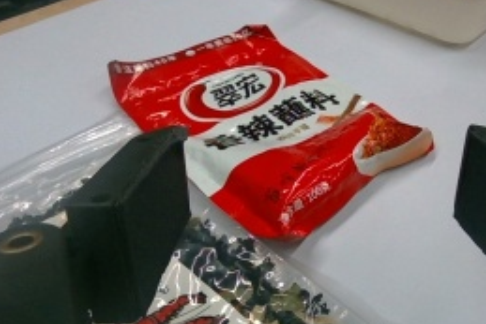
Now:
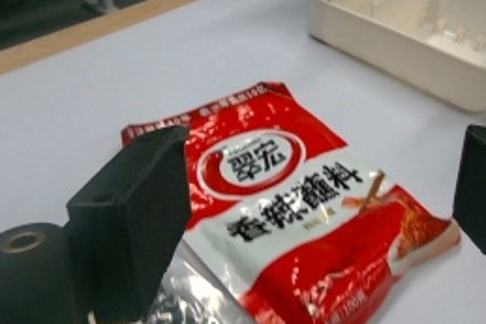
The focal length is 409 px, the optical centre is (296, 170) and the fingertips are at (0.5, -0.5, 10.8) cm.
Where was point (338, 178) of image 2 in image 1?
[315, 101]
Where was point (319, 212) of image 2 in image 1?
[294, 127]
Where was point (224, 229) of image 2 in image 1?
[201, 142]
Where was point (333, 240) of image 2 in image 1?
[302, 146]
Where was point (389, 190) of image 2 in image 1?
[363, 107]
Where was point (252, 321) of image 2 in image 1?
[219, 210]
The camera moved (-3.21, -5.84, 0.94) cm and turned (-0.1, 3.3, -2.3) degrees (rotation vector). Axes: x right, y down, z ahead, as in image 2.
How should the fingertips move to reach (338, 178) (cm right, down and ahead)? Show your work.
Same point in image 1: (315, 101)
Lens distortion: small
With the camera's turn undone = (315, 101) rotated by (0.1, -3.3, 2.3) degrees = (294, 101)
Shift in y = 101 - 178 = -77 px
Pixels from centre = 101 - 170 = -69 px
Depth = (focal length · move down - pixels from centre · move ahead) / shift = (409 · (-5.84) - (-69) · 0.94) / (-77) = (-2388.56 - (-64.86)) / (-77) = -2323.7 / (-77) = 30.2 cm
Right of the camera = (x - centre x) · depth / focal length = (338 - 296) · 30.2 / 409 = 3.1 cm
Down from the camera = (y - centre y) · depth / focal length = (178 - 170) · 30.2 / 409 = 0.6 cm
From the fingertips = (right, down, depth) - fingertips = (3.1, 0.6, 30.2) - (0.5, -0.5, 10.8) = (2.6, 1.1, 19.4) cm
Between the fingers? no
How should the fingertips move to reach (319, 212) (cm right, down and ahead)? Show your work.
Same point in image 1: (294, 127)
Lens distortion: small
With the camera's turn undone = (294, 127) rotated by (0.1, -3.3, 2.3) degrees = (272, 126)
Shift in y = 126 - 212 = -86 px
Pixels from centre = 126 - 170 = -44 px
Depth = (focal length · move down - pixels from centre · move ahead) / shift = (409 · (-5.84) - (-44) · 0.94) / (-86) = (-2388.56 - (-41.36)) / (-86) = -2347.2 / (-86) = 27.3 cm
Right of the camera = (x - centre x) · depth / focal length = (319 - 296) · 27.3 / 409 = 1.5 cm
Down from the camera = (y - centre y) · depth / focal length = (212 - 170) · 27.3 / 409 = 2.8 cm
From the fingertips = (right, down, depth) - fingertips = (1.5, 2.8, 27.3) - (0.5, -0.5, 10.8) = (1.0, 3.3, 16.5) cm
Between the fingers? no
